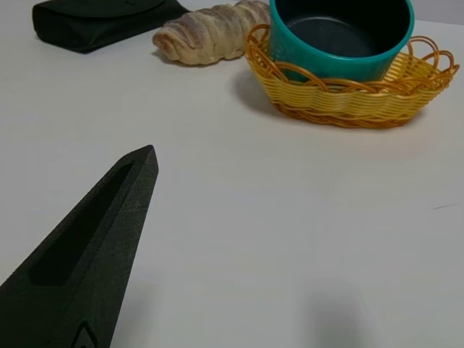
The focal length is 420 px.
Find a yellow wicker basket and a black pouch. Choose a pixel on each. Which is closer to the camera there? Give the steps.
Yellow wicker basket: pixel (345, 103), depth ≈ 34.0 cm
Black pouch: pixel (84, 21), depth ≈ 43.6 cm
Comparison: 34.0 < 43.6
Closer: yellow wicker basket
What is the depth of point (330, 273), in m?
0.236
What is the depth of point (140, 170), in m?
0.104
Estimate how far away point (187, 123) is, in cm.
35.0
